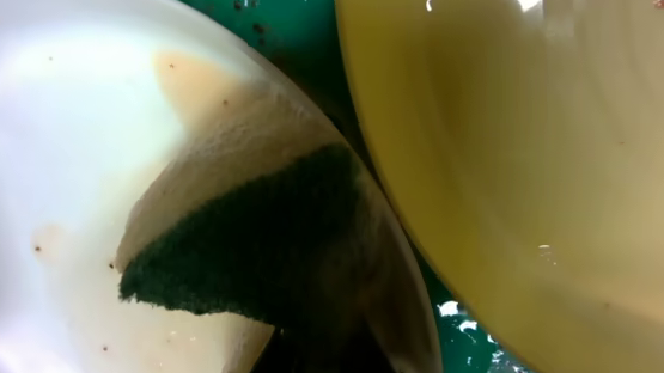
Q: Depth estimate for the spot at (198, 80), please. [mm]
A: 95 millimetres
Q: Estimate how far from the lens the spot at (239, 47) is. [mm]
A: 91 millimetres
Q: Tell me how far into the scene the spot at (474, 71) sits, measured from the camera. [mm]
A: 84 millimetres
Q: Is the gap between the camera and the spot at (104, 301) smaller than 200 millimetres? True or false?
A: true
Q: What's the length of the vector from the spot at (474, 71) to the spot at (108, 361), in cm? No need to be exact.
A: 15 centimetres
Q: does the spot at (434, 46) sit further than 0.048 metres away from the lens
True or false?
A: true
